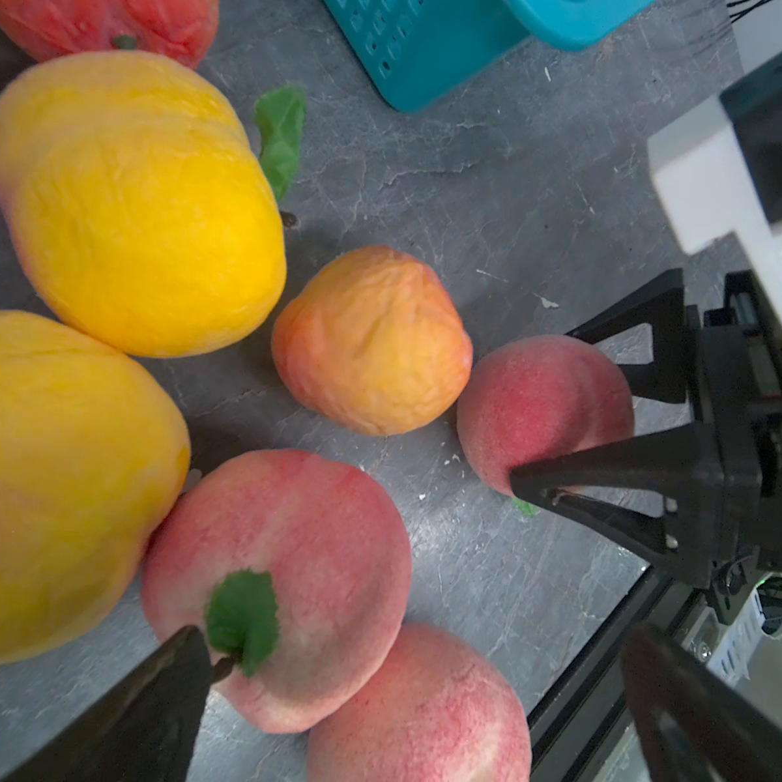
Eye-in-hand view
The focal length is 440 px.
[request] After applying np.flipud to the image, which would appear higher, the leaf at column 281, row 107 or the wrinkled orange-red peach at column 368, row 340?
[reply] the wrinkled orange-red peach
[request] In top-left-origin pixel coordinates, would checking whether the y of the leaf is below the y of the wrinkled orange-red peach numerically return true?
[reply] yes
